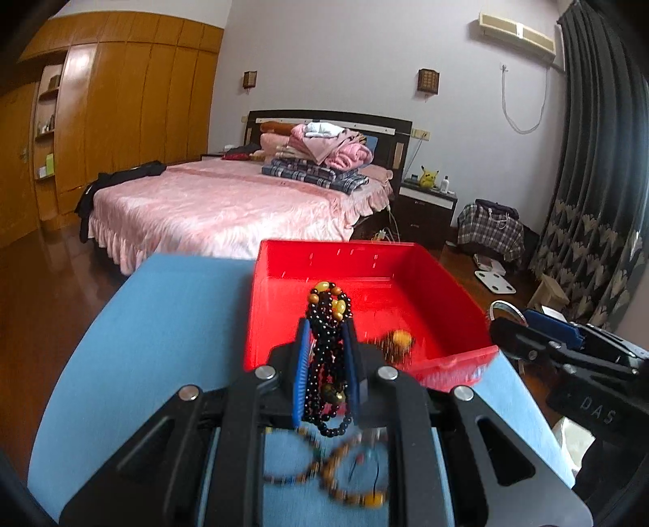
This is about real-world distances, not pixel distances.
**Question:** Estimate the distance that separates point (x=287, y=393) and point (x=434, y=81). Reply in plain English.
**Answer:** approx 2.53 meters

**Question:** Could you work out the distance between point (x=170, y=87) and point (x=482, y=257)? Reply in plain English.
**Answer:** Looks like 3.98 meters.

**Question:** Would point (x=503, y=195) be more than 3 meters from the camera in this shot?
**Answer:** no

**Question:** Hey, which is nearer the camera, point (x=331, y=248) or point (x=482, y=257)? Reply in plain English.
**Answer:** It looks like point (x=331, y=248) is nearer.

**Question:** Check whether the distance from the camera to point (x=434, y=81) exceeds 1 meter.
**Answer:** yes

